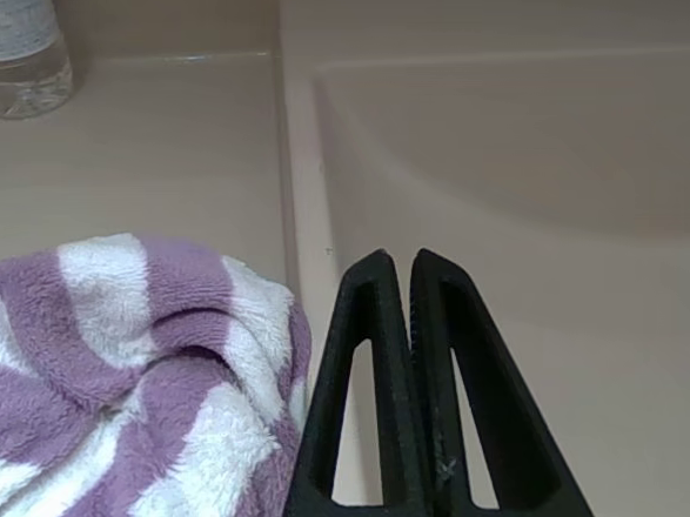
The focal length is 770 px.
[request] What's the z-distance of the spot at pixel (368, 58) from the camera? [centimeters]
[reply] around 44.5 cm
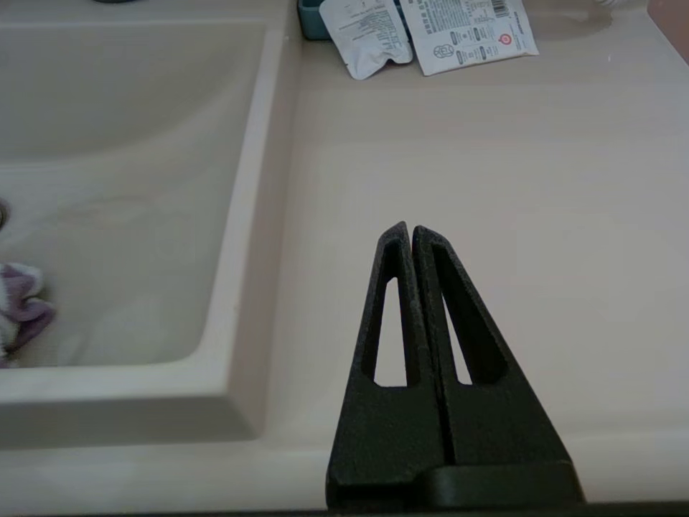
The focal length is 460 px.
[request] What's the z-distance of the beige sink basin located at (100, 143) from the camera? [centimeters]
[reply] around 46.5 cm
